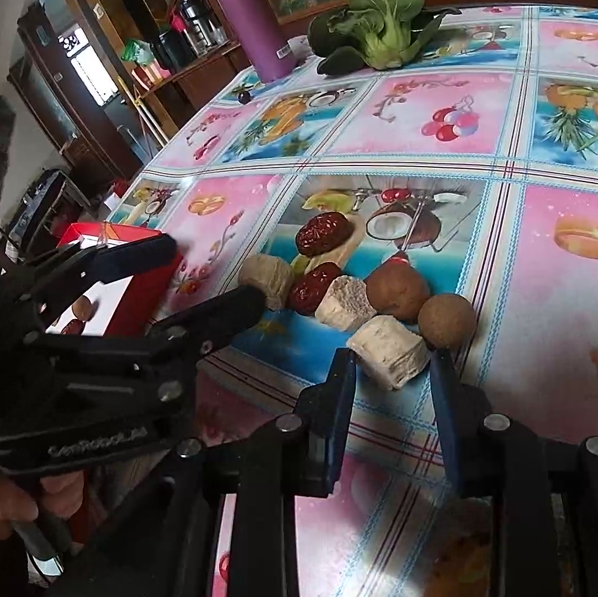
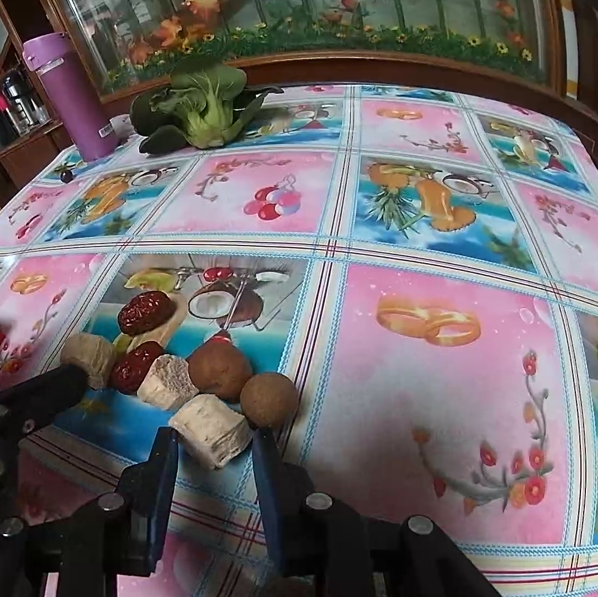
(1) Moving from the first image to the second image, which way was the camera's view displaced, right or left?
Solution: Right
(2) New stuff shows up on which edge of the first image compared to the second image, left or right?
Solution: Left
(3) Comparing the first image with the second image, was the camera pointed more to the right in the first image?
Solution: No
